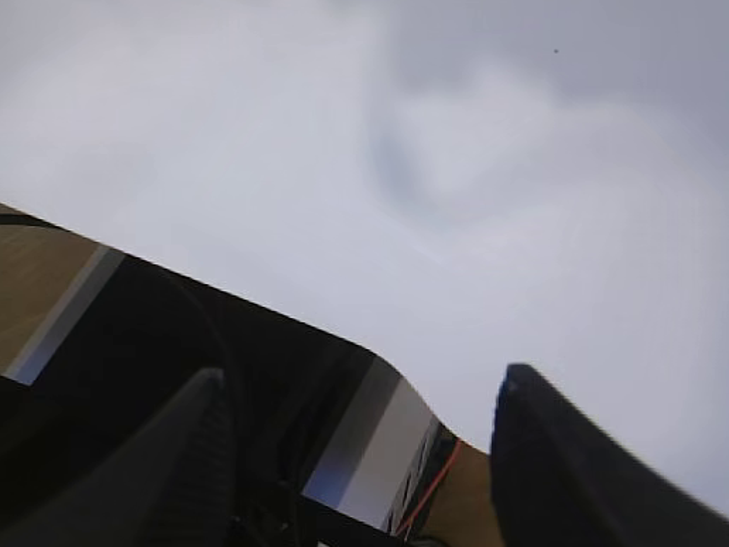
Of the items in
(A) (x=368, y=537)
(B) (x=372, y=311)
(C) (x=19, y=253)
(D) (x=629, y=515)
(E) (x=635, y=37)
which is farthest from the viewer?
(C) (x=19, y=253)

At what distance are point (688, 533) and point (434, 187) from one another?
7.54 inches

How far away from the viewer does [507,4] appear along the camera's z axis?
22.7 cm

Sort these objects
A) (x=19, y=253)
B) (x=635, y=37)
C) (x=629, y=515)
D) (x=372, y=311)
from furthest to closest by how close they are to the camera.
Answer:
1. (x=19, y=253)
2. (x=372, y=311)
3. (x=635, y=37)
4. (x=629, y=515)

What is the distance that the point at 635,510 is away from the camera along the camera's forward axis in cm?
7.6

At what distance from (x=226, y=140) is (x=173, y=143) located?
2.3 centimetres

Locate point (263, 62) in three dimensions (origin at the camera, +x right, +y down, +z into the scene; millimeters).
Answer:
(-37, -78, 253)

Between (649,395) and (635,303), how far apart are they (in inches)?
1.45

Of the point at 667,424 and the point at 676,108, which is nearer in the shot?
the point at 676,108

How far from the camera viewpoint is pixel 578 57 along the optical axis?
22.7 centimetres

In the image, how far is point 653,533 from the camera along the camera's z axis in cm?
7.2

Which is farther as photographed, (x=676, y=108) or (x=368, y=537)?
(x=368, y=537)

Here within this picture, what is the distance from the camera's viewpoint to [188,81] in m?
0.263

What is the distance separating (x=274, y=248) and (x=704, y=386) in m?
0.169

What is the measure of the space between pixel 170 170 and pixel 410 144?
0.324 ft

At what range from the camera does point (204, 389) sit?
0.358 ft

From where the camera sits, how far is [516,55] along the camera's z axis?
0.232 meters

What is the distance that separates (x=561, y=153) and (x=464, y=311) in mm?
70

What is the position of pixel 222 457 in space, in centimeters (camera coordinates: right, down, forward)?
(-2.3, 2.9, 11.2)

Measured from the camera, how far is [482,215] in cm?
25.4

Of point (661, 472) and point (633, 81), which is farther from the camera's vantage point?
point (661, 472)

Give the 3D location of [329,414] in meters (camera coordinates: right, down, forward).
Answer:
(-0.031, 0.125, 0.624)

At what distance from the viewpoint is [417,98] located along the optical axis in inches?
9.63
